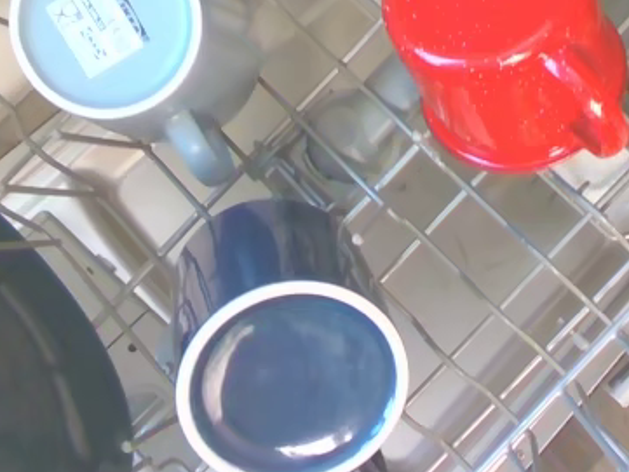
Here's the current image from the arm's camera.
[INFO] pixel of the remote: Not in view
[INFO] lens-to-grey-blue cup located at (114, 30) distance: 418 mm
[INFO] pixel of the dark navy mug: (284, 370)
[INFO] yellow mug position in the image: Not in frame
[INFO] the red mug located at (497, 30) distance from viewpoint: 370 mm
[INFO] range to the spot at pixel (27, 283): 484 mm
